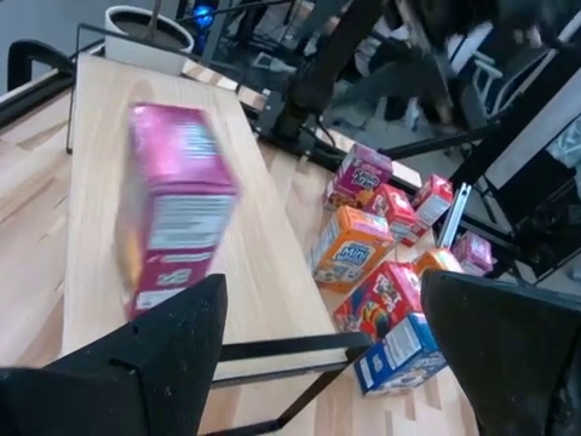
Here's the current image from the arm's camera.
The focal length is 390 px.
(1) how far to strafe and how far to raise or lower to aim at the blue box at (402, 361)
Solution: right: 115 millimeters; down: 233 millimeters
(2) Distance, please: fingertips to the orange box at (354, 244).
Solution: 401 millimeters
(3) left/right + up/down from the tool axis to the pink box at (179, 187)
Solution: left: 61 millimeters; up: 7 millimeters
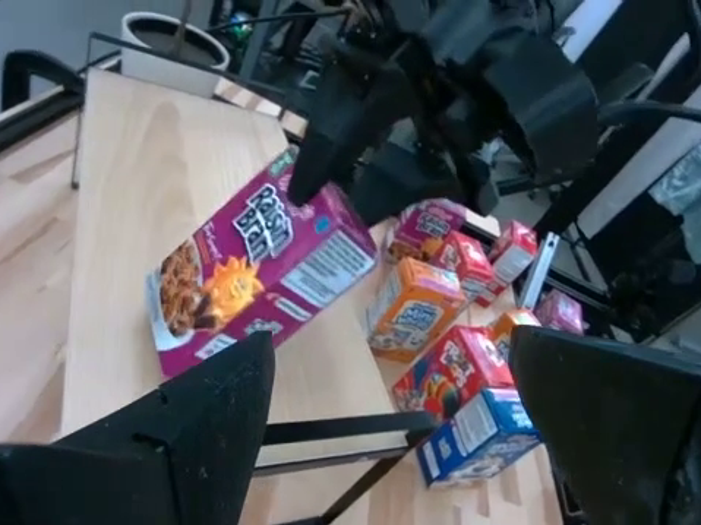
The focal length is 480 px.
(4) how far to strafe and how far to raise or lower to aim at the blue box at (483, 439)
Solution: right: 110 millimeters; down: 231 millimeters
(5) Distance, please: fingertips to the magenta-pink rectangular cardboard cereal box at (275, 256).
Solution: 129 millimeters
(6) left/right + up/down from the tool axis to the red box at (461, 366)
Solution: right: 101 millimeters; down: 194 millimeters
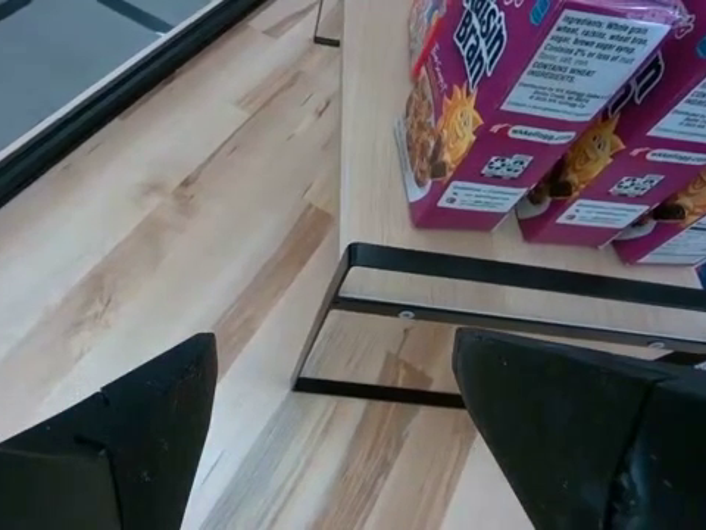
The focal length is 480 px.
(7) how far to strafe and how far to raise or lower to aim at the magenta-pink rectangular cardboard cereal box at (528, 65)
Solution: right: 70 millimeters; up: 65 millimeters
(8) Distance, please: fingertips to the pink box at (678, 117).
Solution: 164 millimeters
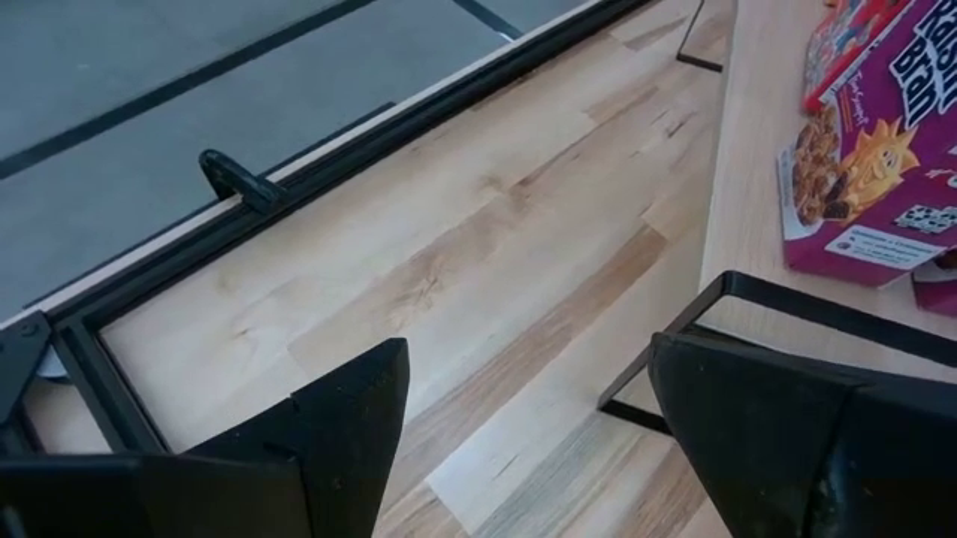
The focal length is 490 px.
(9) how far to strafe and how far to raise or lower to aim at the magenta-pink rectangular cardboard cereal box at (869, 162)
Solution: right: 138 millimeters; up: 33 millimeters
(10) Distance, please: fingertips to the pink box at (932, 293).
Solution: 217 millimeters
